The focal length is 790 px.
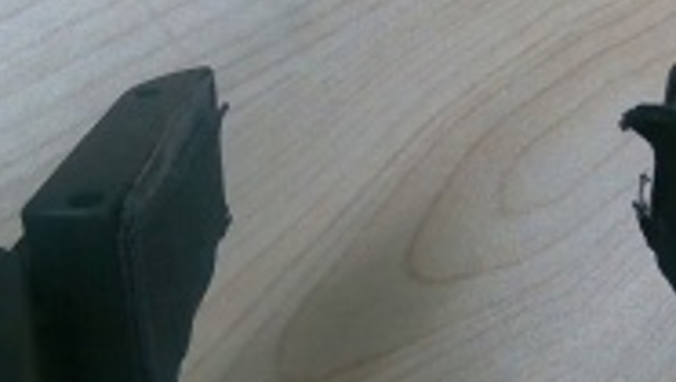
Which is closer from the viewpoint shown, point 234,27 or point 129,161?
point 129,161

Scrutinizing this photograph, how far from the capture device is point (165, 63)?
15.2 cm

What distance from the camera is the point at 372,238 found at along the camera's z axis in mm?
148

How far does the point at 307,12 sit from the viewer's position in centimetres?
15.5

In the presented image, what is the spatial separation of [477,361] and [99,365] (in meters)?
0.08

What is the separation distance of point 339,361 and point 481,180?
0.04 m

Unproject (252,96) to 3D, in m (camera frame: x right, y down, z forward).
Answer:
(-0.016, -0.018, 0.152)

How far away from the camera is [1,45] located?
0.496ft

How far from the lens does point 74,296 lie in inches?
3.09

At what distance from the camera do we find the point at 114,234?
7.6 cm

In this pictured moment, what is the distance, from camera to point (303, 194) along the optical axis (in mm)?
149

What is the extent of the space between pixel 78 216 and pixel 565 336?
10.0 centimetres

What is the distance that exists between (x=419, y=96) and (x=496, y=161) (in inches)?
0.77

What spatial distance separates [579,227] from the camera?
0.15 meters

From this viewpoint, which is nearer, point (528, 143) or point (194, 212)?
point (194, 212)

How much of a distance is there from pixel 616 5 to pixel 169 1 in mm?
91

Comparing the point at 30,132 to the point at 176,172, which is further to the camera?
the point at 30,132

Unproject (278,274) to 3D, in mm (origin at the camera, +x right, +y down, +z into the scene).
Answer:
(-11, 15, 146)

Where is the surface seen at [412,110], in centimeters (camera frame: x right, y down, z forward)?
(1.5, -1.6, 15.3)

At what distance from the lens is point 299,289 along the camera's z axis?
0.15 m
